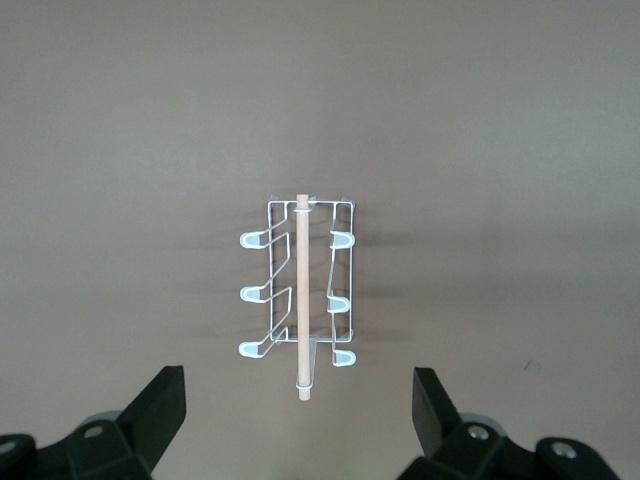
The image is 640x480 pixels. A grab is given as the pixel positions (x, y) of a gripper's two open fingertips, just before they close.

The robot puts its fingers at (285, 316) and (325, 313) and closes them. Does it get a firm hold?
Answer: Yes

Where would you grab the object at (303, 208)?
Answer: [[291, 295], [318, 295]]

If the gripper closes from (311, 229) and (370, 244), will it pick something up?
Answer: No

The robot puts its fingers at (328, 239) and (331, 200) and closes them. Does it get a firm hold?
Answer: No

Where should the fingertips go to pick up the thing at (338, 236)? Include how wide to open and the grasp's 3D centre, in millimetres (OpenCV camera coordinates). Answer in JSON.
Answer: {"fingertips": [[341, 221], [341, 253]], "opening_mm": 41, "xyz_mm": [23, -9, 484]}

